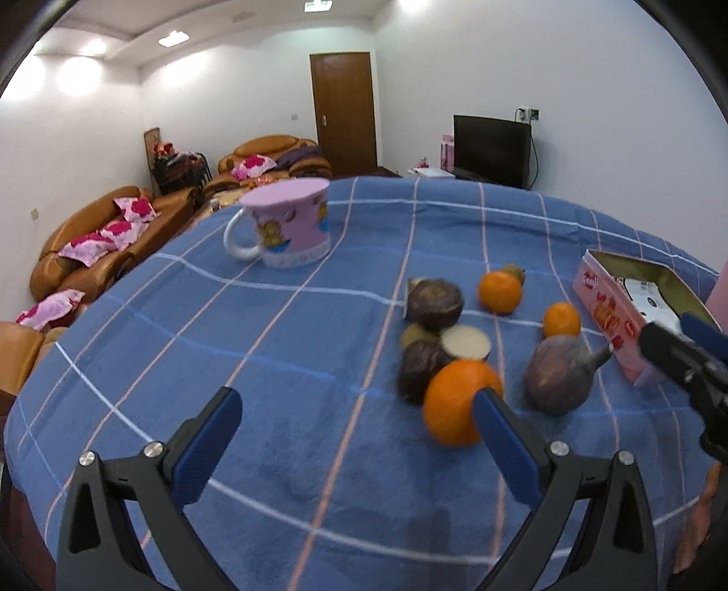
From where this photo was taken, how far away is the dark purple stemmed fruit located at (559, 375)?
Close to 0.122 m.
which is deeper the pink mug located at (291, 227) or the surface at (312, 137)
I think the surface at (312, 137).
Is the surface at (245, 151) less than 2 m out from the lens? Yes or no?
no
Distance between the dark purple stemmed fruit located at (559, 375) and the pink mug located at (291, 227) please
Close to 0.262 m.
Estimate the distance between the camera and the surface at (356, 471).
About 0.127 m.
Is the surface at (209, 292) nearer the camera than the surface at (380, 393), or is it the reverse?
The surface at (380, 393) is in front.
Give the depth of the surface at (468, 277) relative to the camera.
Estimated at 0.261 m.
